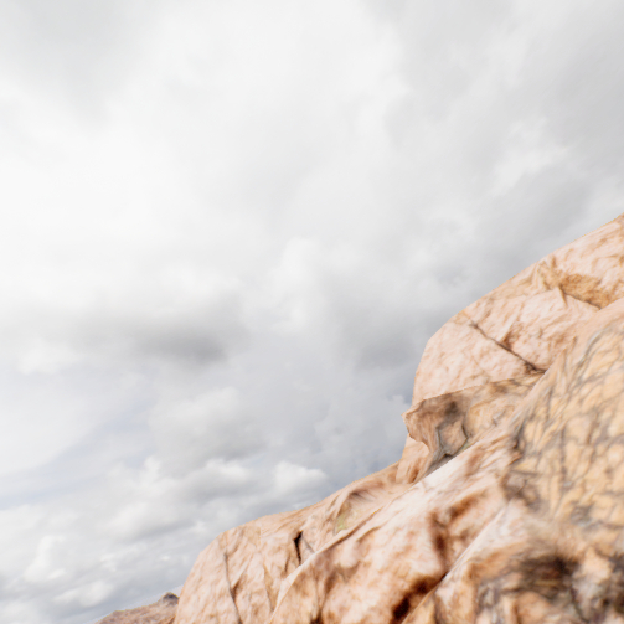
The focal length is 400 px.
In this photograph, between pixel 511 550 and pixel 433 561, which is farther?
pixel 433 561

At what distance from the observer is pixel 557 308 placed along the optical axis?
3047cm

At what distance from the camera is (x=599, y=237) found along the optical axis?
27804 millimetres

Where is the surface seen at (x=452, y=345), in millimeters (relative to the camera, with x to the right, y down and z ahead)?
(13981, 3490, 38605)

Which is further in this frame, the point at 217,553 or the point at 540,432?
the point at 217,553

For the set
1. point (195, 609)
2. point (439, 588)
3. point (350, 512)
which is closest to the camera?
point (439, 588)

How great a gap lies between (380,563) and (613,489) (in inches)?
300

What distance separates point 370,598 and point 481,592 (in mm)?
4568

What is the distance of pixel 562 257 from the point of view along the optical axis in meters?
29.8

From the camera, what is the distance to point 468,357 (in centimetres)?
3578

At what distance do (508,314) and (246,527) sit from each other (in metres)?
38.4

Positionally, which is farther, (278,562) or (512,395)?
(278,562)

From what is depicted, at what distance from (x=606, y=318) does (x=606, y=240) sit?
1933 cm

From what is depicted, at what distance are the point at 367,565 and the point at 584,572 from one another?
699 cm

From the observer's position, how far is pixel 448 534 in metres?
12.0

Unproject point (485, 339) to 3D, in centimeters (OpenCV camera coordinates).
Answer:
(1595, 265, 3552)

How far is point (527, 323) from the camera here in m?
32.6

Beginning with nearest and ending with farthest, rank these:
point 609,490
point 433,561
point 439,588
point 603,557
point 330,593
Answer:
1. point 603,557
2. point 609,490
3. point 439,588
4. point 433,561
5. point 330,593

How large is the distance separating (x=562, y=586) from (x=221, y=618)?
44.6 meters

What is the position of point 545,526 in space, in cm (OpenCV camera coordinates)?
(622, 573, 987)

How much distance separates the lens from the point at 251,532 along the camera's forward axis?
4528 cm

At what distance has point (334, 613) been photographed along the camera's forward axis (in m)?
12.9

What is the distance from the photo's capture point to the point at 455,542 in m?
11.7
